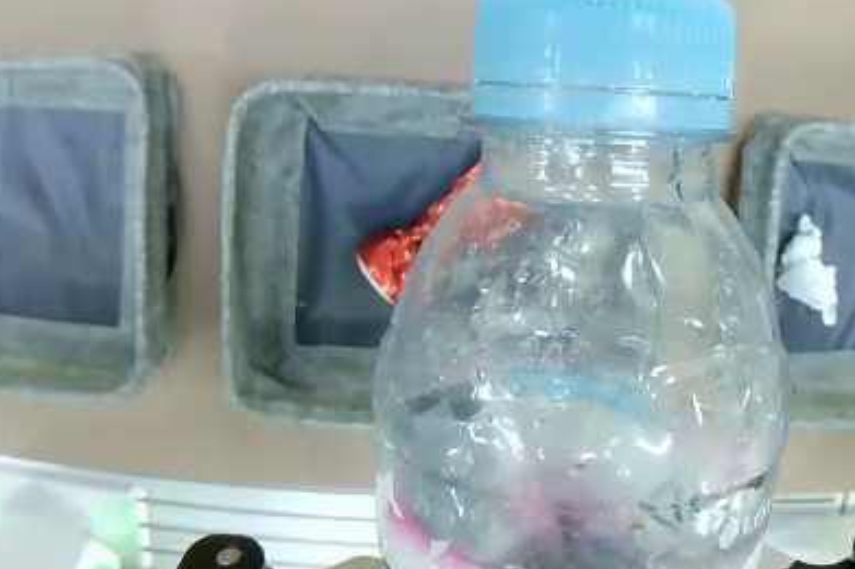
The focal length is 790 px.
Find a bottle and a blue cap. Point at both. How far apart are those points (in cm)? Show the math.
Bottle: at (580, 370), depth ≈ 8.9 cm
Blue cap: at (576, 51), depth ≈ 8.8 cm
Offset across the image ≈ 3.6 cm
Depth offset = 8.9 − 8.8 = 0.1 cm
Distance = √(offset across the image² + depth offset²) = √(3.6² + 0.1²) = 3.6 cm
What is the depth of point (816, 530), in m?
0.831
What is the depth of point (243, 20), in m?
0.515
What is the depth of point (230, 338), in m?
0.486
